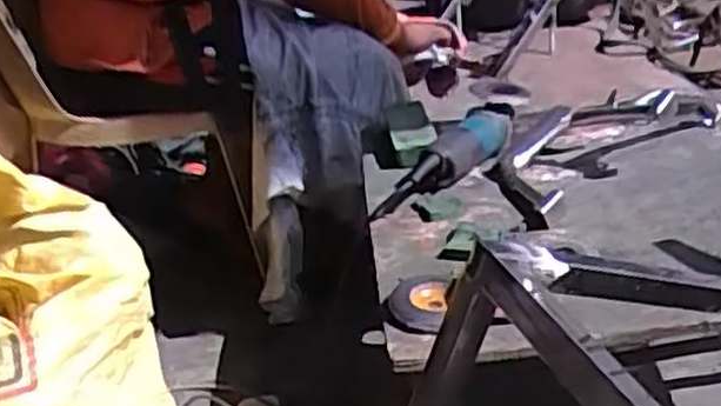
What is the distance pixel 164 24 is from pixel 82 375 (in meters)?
0.545

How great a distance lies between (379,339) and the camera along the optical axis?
5.134 feet

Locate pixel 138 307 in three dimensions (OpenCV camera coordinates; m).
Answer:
(-0.319, 0.153, 1.304)

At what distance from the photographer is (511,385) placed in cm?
116.7

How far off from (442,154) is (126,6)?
559 mm

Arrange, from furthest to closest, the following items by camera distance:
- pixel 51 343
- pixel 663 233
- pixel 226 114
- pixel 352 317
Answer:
pixel 352 317
pixel 226 114
pixel 51 343
pixel 663 233

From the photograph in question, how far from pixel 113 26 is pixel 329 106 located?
34.2 cm

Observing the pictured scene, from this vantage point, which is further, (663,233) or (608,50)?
(608,50)

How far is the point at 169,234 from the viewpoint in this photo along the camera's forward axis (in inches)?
72.71

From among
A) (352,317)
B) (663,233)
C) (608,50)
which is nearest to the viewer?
(663,233)

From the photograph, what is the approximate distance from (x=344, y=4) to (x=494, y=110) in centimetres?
40.9

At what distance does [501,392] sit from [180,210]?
90.4cm

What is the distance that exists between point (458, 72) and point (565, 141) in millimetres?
495

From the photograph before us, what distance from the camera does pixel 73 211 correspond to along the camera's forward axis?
4.792 ft

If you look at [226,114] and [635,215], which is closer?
[635,215]

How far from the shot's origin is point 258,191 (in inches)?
56.76

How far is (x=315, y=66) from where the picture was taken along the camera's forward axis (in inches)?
56.34

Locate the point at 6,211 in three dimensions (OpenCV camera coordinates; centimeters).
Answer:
(-53.2, 1.6, 140.0)

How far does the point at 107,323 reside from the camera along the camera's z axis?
1195 millimetres

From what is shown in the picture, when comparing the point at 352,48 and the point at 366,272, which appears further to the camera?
the point at 366,272

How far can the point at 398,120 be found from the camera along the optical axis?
1349 millimetres

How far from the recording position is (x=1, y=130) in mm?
1499

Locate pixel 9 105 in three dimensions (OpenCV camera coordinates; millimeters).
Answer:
(-550, -151, 1479)
